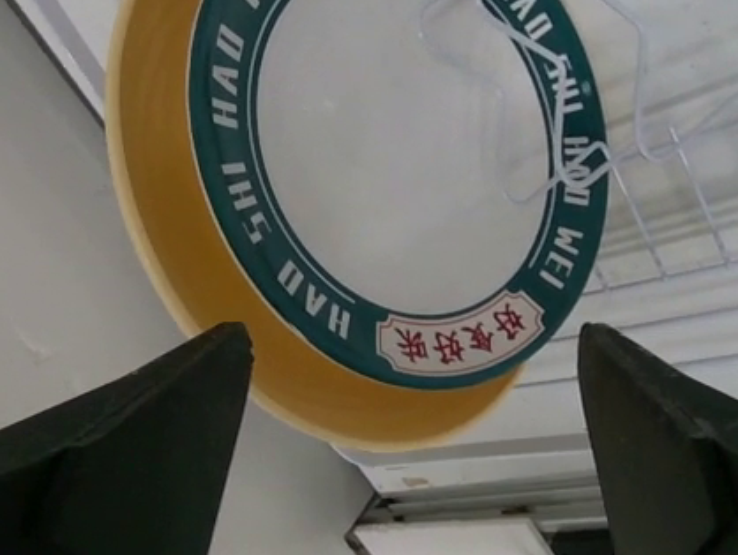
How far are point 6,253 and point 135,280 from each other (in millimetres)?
95

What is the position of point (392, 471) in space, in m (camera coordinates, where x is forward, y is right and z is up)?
(0.552, 0.020, -0.153)

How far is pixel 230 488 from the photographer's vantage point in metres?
0.580

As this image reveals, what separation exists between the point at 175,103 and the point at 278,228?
0.047 metres

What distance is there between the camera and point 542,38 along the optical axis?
27.8 cm

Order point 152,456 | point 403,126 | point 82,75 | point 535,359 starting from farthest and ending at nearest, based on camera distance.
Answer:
point 82,75
point 535,359
point 403,126
point 152,456

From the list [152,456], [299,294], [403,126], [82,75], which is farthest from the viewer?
[82,75]

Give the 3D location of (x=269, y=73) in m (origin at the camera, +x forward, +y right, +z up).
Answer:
(0.219, -0.031, 0.064)

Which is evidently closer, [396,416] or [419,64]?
[396,416]

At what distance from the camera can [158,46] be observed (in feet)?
0.636

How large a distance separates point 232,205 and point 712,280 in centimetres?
23.6

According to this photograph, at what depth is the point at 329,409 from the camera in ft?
0.691

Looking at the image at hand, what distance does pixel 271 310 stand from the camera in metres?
0.204

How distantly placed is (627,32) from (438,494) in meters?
0.377

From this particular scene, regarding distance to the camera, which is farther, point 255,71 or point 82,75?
point 82,75

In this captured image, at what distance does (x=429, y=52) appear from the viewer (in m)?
0.258

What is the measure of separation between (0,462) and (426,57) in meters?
0.213

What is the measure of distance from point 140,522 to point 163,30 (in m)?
0.141

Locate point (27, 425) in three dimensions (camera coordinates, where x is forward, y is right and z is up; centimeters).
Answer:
(9.7, -4.5, -2.0)

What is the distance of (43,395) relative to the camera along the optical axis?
508 mm

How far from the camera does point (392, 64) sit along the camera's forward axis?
0.814 feet

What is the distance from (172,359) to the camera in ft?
0.402

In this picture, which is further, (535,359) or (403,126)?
(535,359)
